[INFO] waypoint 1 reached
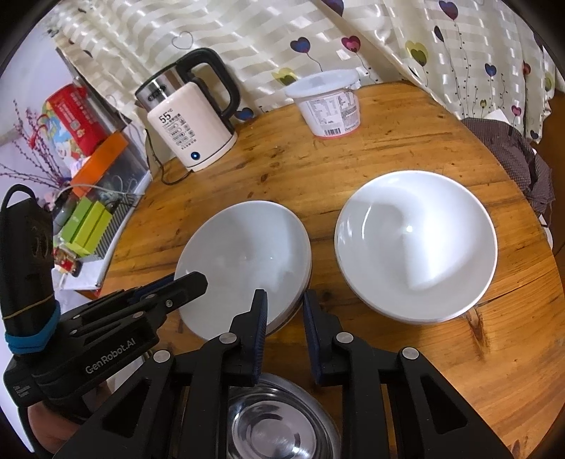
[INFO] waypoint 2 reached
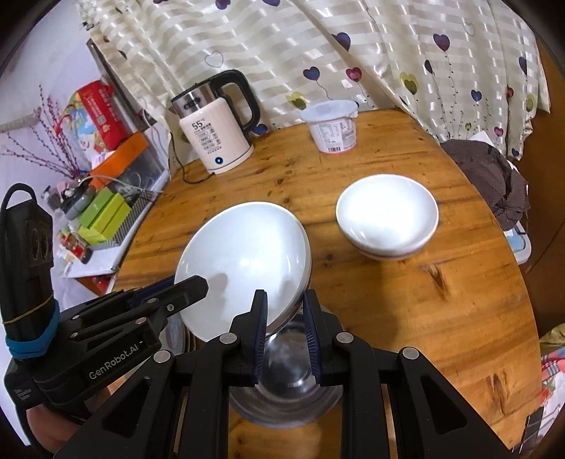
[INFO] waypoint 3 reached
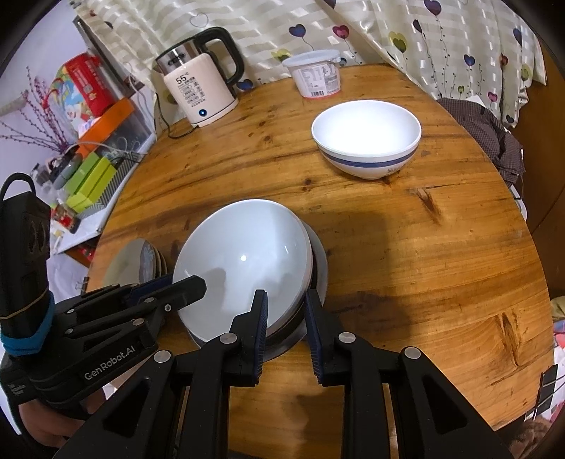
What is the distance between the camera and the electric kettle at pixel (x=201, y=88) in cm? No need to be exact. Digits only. 39
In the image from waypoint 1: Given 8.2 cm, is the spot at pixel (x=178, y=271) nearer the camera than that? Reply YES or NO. NO
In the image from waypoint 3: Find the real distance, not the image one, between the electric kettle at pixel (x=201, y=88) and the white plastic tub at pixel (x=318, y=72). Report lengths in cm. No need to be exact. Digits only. 27
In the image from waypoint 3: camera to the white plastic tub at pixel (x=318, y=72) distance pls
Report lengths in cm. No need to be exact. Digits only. 30
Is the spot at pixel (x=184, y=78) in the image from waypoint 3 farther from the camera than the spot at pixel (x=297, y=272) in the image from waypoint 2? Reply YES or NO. YES
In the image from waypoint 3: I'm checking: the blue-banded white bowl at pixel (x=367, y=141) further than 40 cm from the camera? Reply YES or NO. NO
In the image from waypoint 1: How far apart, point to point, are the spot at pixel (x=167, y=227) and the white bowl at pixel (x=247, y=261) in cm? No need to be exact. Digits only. 25
